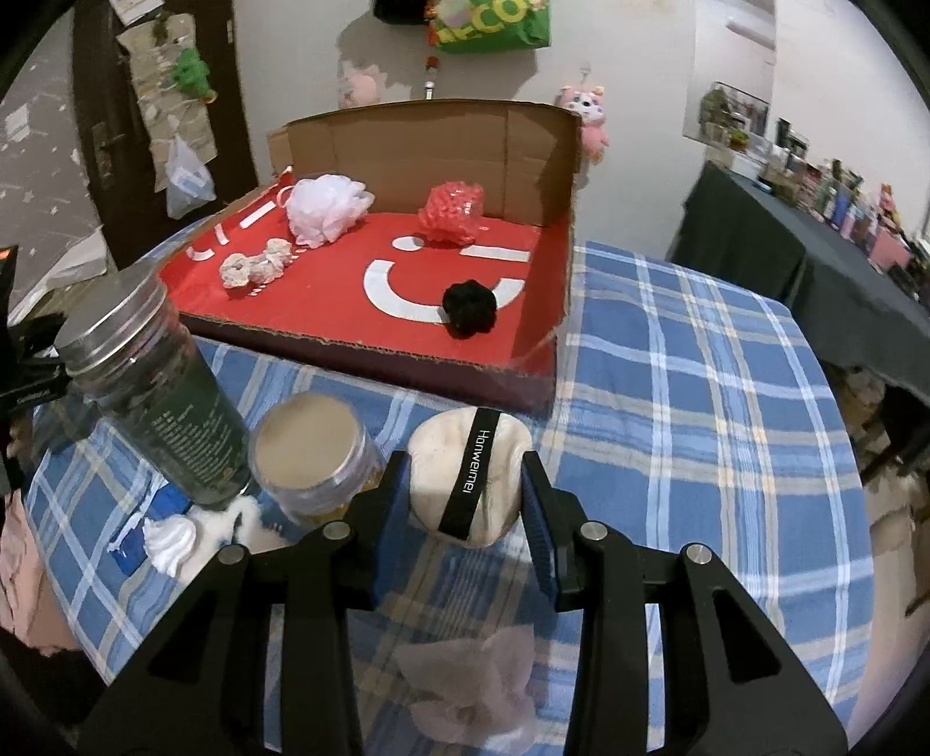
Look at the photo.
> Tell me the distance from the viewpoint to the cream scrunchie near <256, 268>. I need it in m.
Roughly 0.284 m.
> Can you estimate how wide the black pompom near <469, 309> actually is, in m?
My estimate is 0.039 m.
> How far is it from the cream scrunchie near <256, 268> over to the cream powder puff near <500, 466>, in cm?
I get 29.3 cm.
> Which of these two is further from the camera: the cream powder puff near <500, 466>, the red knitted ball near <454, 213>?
I think the red knitted ball.
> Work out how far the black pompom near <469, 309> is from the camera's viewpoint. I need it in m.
0.228 m, roughly.
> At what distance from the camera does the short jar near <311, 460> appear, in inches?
About 3.8 in.
